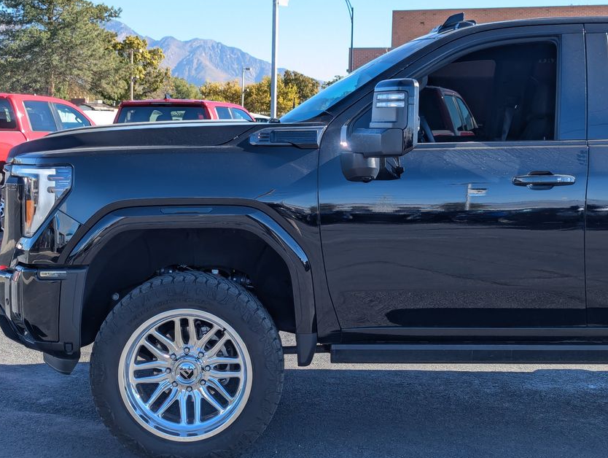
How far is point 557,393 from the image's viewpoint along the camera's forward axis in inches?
186

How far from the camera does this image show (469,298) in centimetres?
359

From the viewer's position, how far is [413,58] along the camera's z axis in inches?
148

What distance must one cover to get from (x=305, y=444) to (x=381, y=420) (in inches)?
21.2

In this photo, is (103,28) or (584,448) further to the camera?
(103,28)

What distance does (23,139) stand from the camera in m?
11.8

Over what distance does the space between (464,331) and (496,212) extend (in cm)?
58

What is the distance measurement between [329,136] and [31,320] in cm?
162

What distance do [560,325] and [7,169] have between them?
2.86 metres

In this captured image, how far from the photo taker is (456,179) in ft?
11.7

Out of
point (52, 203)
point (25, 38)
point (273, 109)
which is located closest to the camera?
point (52, 203)

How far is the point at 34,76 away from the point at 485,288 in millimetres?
63551

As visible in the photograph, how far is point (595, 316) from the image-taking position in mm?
3625

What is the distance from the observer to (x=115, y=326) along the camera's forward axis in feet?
11.4

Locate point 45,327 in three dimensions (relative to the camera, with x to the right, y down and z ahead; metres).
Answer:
(-1.19, 0.45, 3.52)

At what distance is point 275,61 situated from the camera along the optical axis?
23.6 m

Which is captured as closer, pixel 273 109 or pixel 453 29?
pixel 453 29

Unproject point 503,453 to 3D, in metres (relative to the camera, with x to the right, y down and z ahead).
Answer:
(0.98, 1.10, 3.80)

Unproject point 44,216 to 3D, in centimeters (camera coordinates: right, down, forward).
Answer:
(-120, -6, 353)

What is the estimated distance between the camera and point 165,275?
140 inches

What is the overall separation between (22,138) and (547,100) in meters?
9.68

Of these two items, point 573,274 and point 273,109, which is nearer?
point 573,274

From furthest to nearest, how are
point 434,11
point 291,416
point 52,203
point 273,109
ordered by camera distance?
1. point 434,11
2. point 273,109
3. point 291,416
4. point 52,203
